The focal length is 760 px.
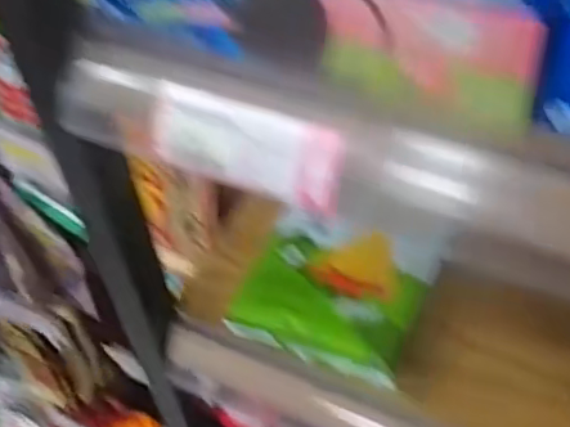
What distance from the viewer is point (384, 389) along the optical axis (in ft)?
1.565

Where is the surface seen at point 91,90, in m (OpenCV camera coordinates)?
(-0.093, -0.059, 0.372)

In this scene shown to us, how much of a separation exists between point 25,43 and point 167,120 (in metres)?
0.077

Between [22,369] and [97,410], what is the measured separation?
6.42 inches

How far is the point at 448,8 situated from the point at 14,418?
142.6cm

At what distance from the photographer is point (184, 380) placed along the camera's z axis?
2.298 ft

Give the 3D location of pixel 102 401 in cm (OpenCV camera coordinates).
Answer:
(-32.6, 33.7, 134.4)

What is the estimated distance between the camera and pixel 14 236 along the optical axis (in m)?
1.044

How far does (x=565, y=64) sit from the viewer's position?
0.278 metres

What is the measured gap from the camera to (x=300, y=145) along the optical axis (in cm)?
32.6

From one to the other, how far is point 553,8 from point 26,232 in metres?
0.913

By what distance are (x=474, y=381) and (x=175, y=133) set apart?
0.329 meters

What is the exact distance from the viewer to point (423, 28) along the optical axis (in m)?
0.286

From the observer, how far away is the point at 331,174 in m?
0.327

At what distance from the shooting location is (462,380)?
565 mm

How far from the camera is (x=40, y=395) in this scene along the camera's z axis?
140.3cm

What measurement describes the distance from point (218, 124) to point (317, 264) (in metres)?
0.199

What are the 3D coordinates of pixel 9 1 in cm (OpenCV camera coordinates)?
(-12.3, -9.5, 34.7)
